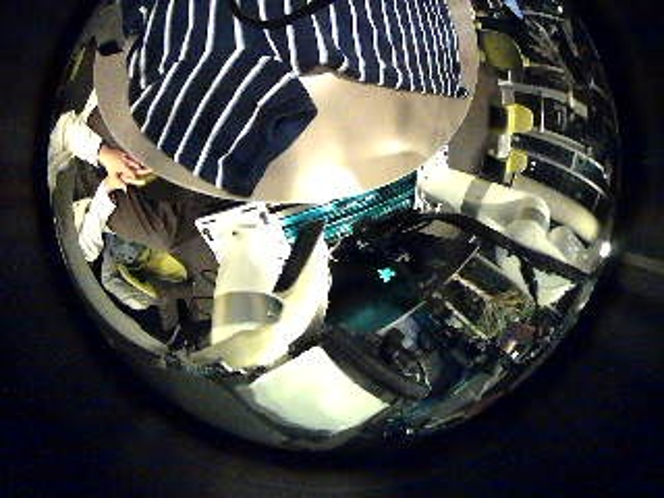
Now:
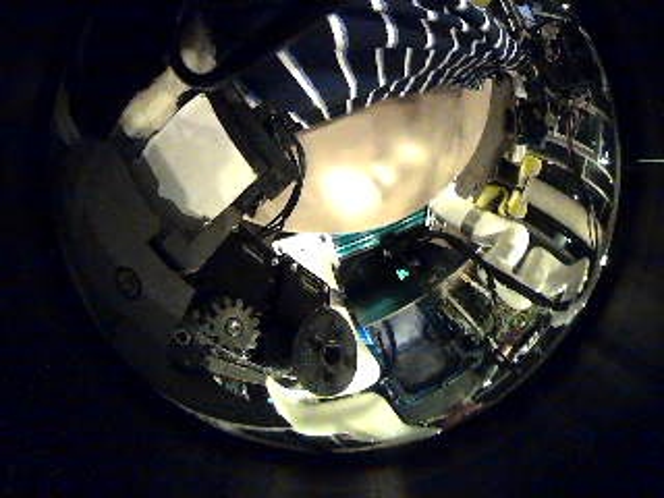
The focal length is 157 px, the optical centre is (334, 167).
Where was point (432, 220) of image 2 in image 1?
[422, 203]
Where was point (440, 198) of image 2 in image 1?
[430, 171]
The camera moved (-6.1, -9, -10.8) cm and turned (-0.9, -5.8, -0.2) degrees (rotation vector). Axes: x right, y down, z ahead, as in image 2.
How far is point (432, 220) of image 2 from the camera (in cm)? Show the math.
Same point in image 1: (422, 203)
Lens distortion: too large to triangulate
Depth ~ 47.5 cm
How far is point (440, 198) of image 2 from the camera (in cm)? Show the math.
Same point in image 1: (430, 171)
Lens distortion: too large to triangulate
Depth ~ 43.9 cm
